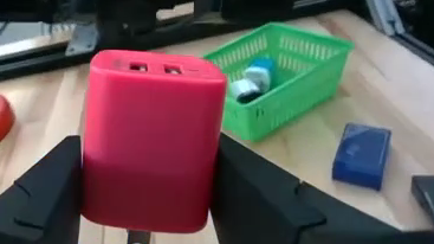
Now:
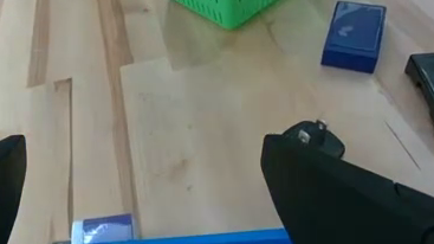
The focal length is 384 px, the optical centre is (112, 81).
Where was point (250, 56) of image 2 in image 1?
hidden
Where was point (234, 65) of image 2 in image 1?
hidden
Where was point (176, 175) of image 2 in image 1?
out of view
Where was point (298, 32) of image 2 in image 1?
[312, 148]
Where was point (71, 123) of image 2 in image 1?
hidden
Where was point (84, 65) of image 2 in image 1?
hidden
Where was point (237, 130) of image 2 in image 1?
hidden
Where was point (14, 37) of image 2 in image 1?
[61, 136]
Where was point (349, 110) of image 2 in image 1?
hidden
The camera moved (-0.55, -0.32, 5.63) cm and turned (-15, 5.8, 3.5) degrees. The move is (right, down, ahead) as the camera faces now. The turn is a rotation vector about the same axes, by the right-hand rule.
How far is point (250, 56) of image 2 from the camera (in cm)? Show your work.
In image 1: hidden, so can't triangulate
Depth by eye ~ 31.2 cm
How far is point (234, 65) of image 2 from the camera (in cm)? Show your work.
In image 1: hidden, so can't triangulate
Depth by eye ~ 30.8 cm
